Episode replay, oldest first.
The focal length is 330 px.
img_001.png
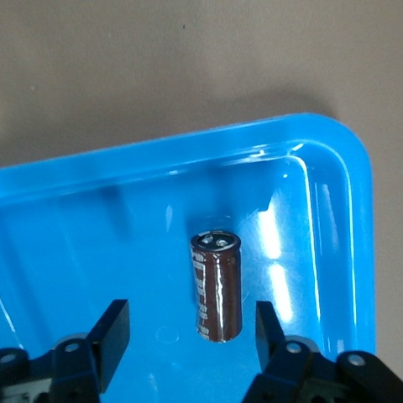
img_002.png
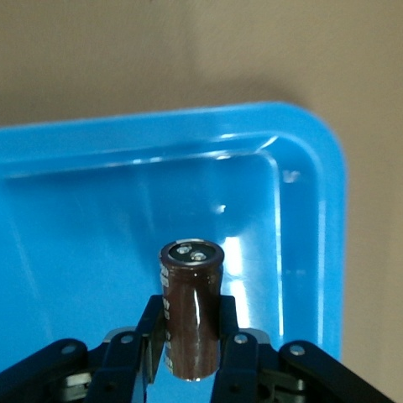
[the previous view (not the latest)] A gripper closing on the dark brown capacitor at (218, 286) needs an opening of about 1.0 inches.
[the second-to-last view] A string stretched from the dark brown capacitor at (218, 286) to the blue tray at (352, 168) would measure 3.7 inches.
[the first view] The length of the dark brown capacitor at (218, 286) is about 2.6 inches.
